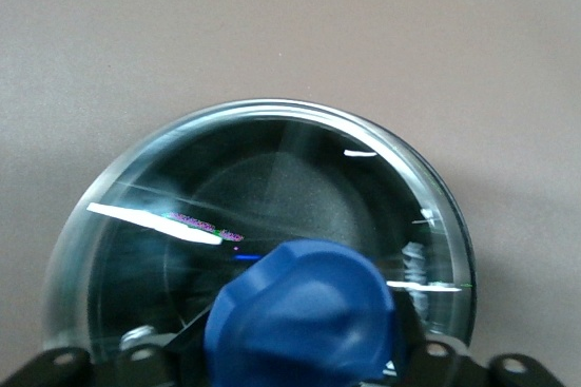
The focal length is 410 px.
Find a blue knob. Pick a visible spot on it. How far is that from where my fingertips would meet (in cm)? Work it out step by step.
Where the fingertips would meet: pixel (315, 325), depth ~ 16.4 cm
Blue knob: pixel (302, 320), depth ~ 12.6 cm
Forward = object depth - fingertip depth = 12.6 - 16.4 = -3.8 cm
Right of the fingertips ~ -0.2 cm
Down from the fingertips ~ -1.6 cm
Total distance = sqrt(forward**2 + right**2 + down**2) = sqrt((-3.8)**2 + (-0.2)**2 + (-1.6)**2) = 4.1 cm
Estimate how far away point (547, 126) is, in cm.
30.0
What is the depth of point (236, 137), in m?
0.209
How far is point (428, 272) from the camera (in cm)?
20.7
